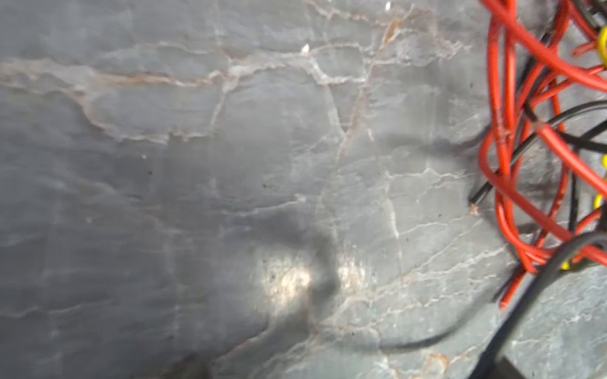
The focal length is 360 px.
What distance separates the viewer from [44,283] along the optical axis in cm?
8.7

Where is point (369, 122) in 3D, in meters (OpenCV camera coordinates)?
(0.022, -0.021, 0.117)

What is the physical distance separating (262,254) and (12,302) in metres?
0.056

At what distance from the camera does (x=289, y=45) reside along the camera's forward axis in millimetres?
103

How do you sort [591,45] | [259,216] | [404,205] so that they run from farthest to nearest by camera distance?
1. [591,45]
2. [404,205]
3. [259,216]

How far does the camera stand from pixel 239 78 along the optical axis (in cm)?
9.9

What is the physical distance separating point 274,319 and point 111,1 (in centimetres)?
8.8

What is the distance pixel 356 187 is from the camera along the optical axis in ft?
0.387

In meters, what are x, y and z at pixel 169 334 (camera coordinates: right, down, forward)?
(-0.034, 0.035, 0.100)

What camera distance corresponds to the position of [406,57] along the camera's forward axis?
0.395ft

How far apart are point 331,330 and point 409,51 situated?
0.301 feet

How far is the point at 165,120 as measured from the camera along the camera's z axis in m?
0.093

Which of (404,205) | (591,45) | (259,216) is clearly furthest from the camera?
(591,45)

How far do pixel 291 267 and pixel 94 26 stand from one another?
3.00 inches

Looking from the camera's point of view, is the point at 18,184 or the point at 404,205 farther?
the point at 404,205

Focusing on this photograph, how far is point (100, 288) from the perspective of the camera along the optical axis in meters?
0.092

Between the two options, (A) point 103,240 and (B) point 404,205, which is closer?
(A) point 103,240

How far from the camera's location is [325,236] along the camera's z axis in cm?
11.6

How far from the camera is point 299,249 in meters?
0.112

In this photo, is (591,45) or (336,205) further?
(591,45)

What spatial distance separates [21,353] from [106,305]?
0.68 inches

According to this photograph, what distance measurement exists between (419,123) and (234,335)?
0.289 feet

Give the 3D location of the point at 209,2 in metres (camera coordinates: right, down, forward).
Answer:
(-0.024, -0.045, 0.093)
